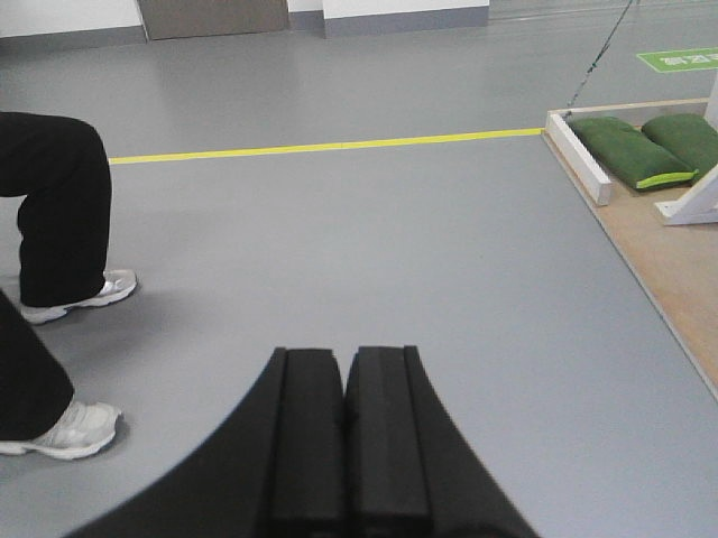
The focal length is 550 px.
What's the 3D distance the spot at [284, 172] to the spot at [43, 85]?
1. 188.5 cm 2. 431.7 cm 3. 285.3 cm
1
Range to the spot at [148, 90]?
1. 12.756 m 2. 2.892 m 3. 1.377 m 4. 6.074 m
2
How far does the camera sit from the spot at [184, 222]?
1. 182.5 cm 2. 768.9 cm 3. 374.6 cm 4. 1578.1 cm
1
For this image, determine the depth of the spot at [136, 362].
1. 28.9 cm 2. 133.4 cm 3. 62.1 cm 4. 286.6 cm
2
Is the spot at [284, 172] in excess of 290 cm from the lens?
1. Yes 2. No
2
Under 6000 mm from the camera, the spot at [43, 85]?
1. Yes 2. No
1
